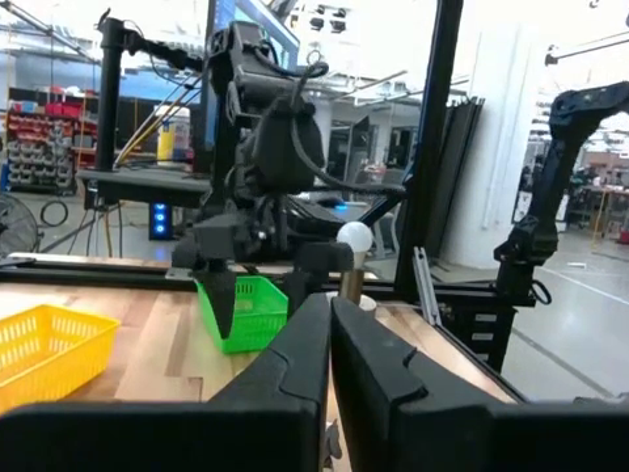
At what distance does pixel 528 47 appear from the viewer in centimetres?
353.8

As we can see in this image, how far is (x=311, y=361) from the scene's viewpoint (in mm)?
71

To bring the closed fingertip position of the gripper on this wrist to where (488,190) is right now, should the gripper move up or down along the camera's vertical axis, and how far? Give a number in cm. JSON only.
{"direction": "up", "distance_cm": 40.6}

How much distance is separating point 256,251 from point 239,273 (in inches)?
16.75

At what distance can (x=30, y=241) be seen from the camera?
3.242m

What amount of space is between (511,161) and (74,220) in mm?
3782

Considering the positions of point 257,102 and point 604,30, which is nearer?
point 257,102

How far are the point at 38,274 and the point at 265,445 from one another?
817mm

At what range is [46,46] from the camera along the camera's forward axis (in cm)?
405.4

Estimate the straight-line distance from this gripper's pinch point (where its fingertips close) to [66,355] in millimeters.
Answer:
384

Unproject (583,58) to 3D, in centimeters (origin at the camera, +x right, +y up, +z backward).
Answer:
(260.2, 172.1, -424.4)

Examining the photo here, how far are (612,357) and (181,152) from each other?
2.682 metres

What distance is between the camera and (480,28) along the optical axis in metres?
3.729

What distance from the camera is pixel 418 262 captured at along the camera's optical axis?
0.833 metres

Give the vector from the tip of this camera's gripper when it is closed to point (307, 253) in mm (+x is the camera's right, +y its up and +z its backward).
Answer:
(-12, 3, -301)

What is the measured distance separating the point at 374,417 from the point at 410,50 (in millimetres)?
4892

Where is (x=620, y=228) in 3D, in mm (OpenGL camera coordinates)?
(3268, 76, -4696)

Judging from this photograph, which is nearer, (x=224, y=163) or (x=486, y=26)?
(x=224, y=163)

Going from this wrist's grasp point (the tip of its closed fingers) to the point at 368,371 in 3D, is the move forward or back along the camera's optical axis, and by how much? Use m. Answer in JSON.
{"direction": "back", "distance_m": 0.039}

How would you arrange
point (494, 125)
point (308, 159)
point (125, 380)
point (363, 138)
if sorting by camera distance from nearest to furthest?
point (308, 159) → point (125, 380) → point (494, 125) → point (363, 138)

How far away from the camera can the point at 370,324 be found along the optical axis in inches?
3.41

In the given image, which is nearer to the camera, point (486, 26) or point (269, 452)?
point (269, 452)

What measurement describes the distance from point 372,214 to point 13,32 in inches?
190.39

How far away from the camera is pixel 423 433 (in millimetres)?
51

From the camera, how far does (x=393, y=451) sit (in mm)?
61

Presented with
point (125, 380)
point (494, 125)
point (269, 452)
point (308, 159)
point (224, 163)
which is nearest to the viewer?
point (269, 452)

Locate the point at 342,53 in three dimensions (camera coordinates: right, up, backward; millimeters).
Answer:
(289, 1926, -4501)
